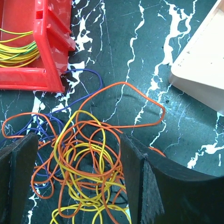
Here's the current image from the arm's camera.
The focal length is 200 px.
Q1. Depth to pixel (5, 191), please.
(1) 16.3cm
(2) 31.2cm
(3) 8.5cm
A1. (3) 8.5cm

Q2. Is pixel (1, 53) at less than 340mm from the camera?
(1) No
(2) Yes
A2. (2) Yes

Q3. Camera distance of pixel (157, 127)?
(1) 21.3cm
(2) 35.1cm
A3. (1) 21.3cm

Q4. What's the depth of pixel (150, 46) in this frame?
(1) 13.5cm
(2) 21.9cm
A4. (2) 21.9cm

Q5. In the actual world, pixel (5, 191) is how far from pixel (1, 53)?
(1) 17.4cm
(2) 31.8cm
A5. (1) 17.4cm

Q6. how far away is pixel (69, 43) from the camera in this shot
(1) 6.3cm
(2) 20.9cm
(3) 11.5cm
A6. (2) 20.9cm

